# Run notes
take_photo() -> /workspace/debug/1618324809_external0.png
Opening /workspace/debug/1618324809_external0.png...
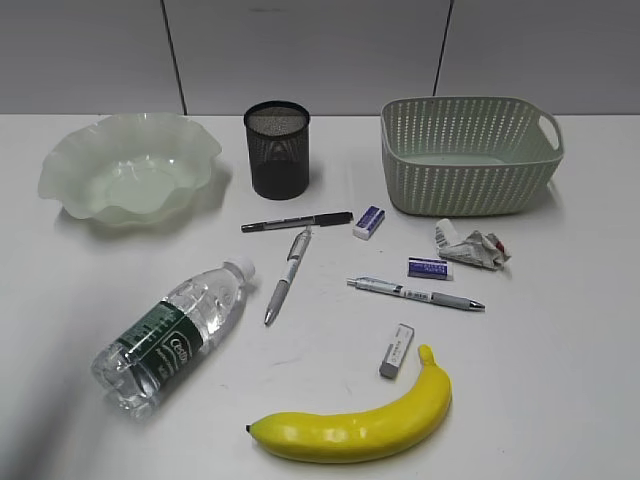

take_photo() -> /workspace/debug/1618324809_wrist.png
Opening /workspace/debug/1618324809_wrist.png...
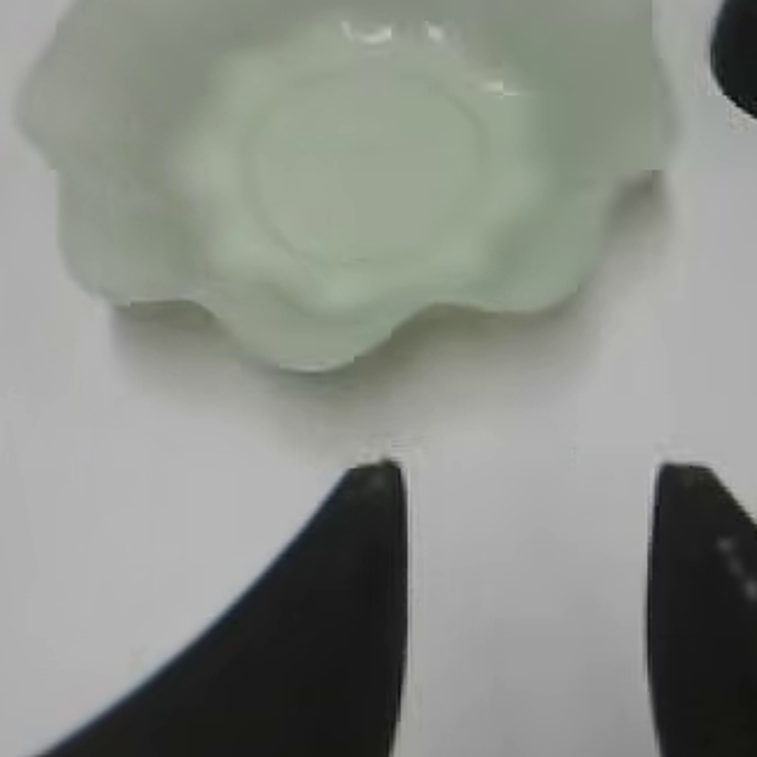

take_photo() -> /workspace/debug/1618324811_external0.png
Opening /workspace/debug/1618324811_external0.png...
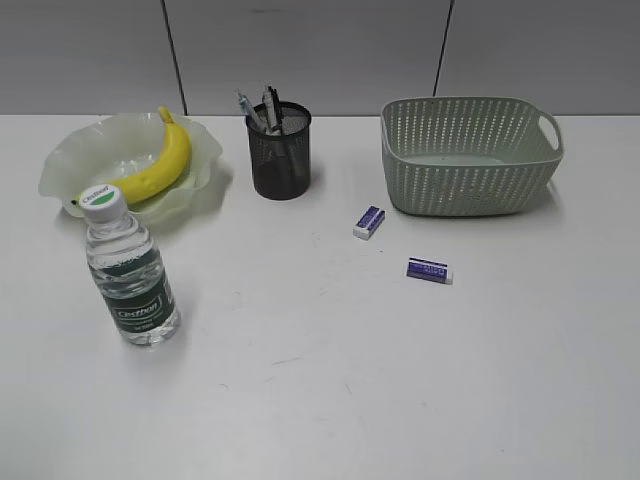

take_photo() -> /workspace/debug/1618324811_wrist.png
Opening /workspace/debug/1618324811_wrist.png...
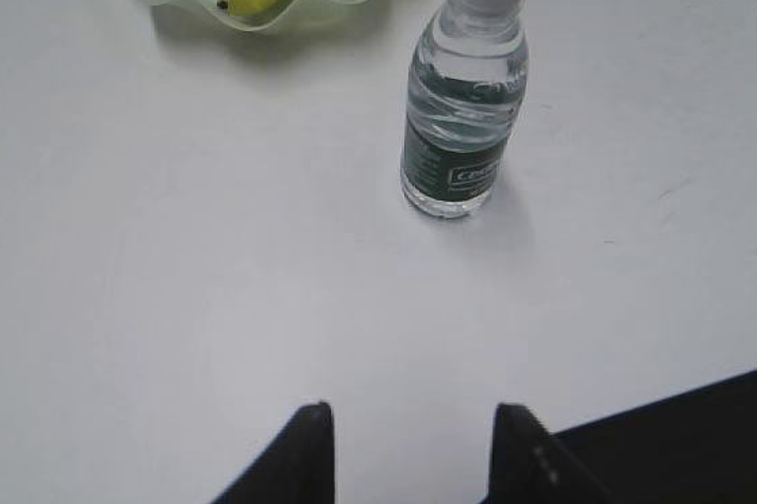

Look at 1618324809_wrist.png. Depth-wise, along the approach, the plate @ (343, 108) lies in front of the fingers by 332 mm.
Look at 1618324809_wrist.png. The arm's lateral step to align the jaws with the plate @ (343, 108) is 67 mm left.
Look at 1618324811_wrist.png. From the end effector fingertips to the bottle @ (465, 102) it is 227 mm.
